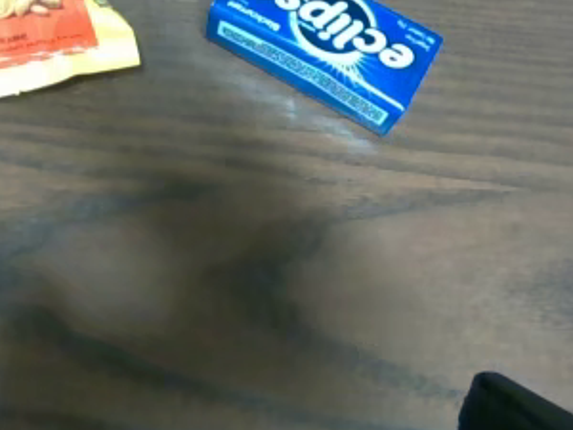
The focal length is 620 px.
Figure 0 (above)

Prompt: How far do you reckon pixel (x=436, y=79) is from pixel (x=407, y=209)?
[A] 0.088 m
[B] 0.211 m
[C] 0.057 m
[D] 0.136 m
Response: C

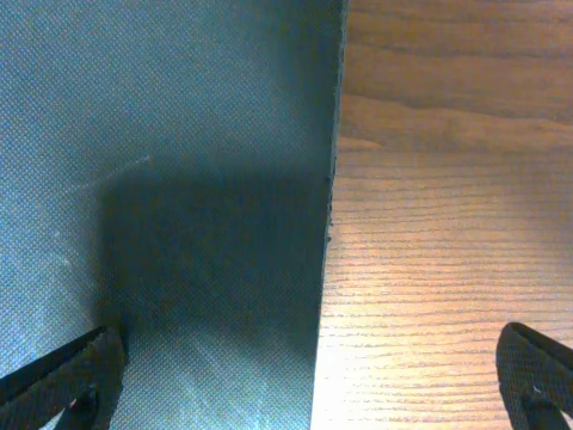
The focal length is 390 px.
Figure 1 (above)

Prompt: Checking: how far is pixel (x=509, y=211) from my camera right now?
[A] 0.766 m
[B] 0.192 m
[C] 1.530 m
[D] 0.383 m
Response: B

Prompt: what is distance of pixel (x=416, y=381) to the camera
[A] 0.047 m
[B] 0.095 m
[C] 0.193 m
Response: C

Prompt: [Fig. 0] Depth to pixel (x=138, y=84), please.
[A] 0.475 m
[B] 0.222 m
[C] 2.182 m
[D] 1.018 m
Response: B

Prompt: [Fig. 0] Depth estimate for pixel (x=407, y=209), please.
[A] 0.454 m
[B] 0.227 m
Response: B

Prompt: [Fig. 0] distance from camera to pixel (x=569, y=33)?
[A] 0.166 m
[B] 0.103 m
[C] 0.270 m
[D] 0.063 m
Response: C

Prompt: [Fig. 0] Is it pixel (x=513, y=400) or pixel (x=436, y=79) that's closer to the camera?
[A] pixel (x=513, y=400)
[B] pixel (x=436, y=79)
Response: A

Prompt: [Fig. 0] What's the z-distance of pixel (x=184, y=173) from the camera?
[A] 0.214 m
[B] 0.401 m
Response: A

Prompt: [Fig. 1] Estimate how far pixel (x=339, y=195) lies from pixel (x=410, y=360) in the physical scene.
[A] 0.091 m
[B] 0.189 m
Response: A

